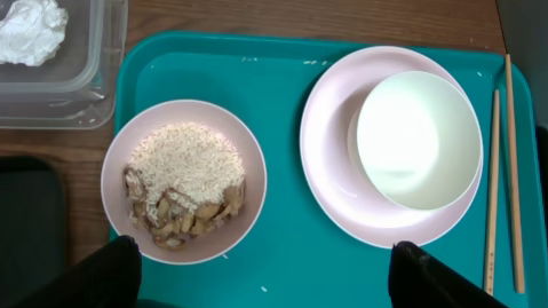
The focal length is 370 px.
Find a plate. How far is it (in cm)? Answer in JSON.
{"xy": [381, 222], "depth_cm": 34.3}
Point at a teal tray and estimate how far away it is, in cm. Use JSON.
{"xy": [300, 278], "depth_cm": 32.8}
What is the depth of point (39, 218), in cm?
28.9
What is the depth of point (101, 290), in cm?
7.4
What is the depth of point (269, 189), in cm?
33.2
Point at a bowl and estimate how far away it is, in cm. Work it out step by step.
Pixel: (213, 244)
Edges: (101, 182), (265, 182)
Size in pixels = 265 - 101 = 164 px
Actual size ~ 12.1 cm
Distance = focal length * actual size / size in pixels = 370 * 12.1 / 164 = 27.3 cm
